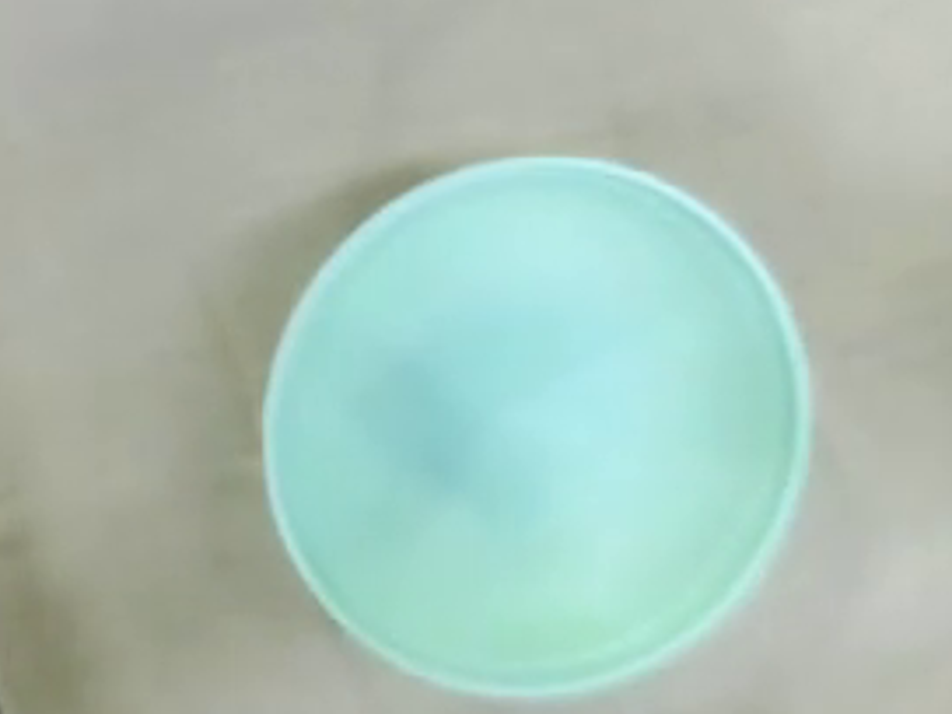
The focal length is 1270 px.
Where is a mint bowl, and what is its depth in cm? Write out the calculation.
Pixel: (540, 421)
Edge pixels: (264, 428), (810, 428)
Size in the image = 810 - 264 = 546 px
Actual size: about 11.8 cm
Depth = focal length * actual size / size in the image = 1270 * 11.8 / 546 = 27.4 cm
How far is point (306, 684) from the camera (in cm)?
31.6
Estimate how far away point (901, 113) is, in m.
0.30
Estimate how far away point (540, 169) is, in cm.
26.3
